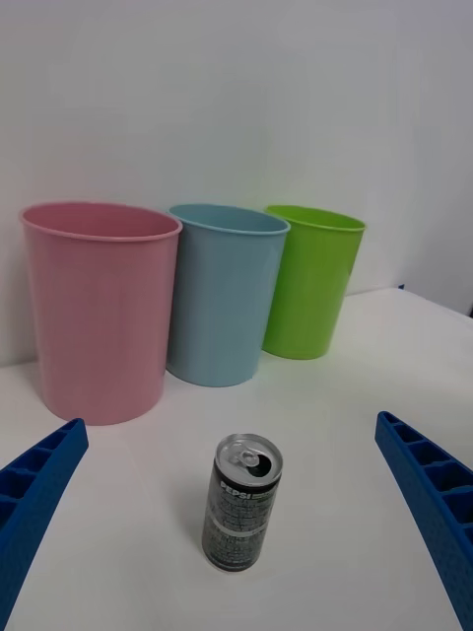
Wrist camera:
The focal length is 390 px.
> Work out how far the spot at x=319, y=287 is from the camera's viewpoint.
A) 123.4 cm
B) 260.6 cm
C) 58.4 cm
C)
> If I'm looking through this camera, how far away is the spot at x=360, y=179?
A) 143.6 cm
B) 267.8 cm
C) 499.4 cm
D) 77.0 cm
D)
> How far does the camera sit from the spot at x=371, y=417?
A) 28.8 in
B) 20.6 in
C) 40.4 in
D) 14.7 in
B)
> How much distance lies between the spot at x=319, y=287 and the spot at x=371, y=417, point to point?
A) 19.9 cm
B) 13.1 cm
A)
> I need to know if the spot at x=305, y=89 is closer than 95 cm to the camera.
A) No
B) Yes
B)
